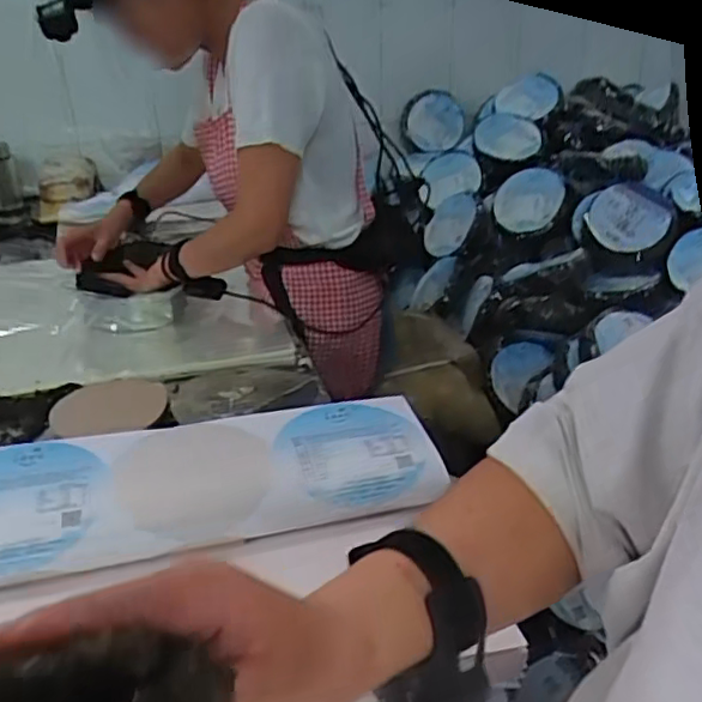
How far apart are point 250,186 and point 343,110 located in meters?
0.198

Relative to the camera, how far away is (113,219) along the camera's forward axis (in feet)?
3.989

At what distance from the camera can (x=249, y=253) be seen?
1.018 metres

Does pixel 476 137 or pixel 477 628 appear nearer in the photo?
pixel 477 628

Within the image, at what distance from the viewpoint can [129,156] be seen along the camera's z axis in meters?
1.832

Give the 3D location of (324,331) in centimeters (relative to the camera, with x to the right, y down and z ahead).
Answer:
(-4.2, -3.1, 109.8)

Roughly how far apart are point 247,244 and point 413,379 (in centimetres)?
41.0

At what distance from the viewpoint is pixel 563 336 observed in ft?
4.071

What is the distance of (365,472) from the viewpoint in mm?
713

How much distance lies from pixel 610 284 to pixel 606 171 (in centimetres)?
23.2

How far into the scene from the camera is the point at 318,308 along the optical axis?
1.097m

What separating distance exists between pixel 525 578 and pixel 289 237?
786 millimetres

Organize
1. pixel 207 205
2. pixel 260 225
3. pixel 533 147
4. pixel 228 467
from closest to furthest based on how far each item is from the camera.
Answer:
pixel 228 467 → pixel 260 225 → pixel 207 205 → pixel 533 147

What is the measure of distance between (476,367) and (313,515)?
25.41 inches

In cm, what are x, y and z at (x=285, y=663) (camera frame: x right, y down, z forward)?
(-2.3, 10.9, 24.8)

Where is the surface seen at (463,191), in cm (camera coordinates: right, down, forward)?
(25.2, -36.0, 159.3)

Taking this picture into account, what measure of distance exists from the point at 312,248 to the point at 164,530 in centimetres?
54.5

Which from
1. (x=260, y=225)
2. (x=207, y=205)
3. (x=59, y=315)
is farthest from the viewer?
(x=207, y=205)

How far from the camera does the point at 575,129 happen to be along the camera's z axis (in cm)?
179.5

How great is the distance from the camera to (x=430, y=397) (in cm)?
122.2

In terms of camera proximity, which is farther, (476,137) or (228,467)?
(476,137)

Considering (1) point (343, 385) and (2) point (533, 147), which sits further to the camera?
(2) point (533, 147)

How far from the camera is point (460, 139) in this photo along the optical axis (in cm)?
191.5
